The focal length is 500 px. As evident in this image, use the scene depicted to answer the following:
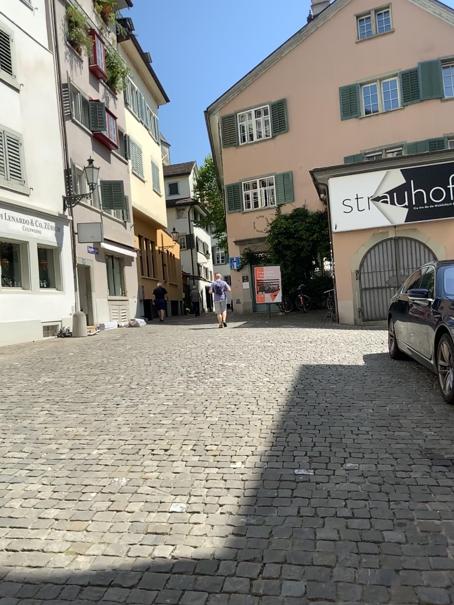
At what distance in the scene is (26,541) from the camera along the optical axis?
2547 millimetres

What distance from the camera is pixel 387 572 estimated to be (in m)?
2.15

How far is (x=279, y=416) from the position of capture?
457cm

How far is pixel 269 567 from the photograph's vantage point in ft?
7.29

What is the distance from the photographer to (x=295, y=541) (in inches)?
95.1

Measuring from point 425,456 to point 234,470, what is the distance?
4.27 feet

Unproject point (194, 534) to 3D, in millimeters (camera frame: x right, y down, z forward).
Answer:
(-170, 1166, 2520)

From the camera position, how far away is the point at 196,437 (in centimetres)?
407

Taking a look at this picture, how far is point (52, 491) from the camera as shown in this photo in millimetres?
3158

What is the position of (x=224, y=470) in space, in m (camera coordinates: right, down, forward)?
(-0.02, 1.12, 3.32)

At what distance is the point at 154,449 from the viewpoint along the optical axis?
12.5ft

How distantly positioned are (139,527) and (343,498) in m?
1.12

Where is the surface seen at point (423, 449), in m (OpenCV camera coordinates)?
(1.37, 1.04, 3.55)

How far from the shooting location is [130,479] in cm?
323
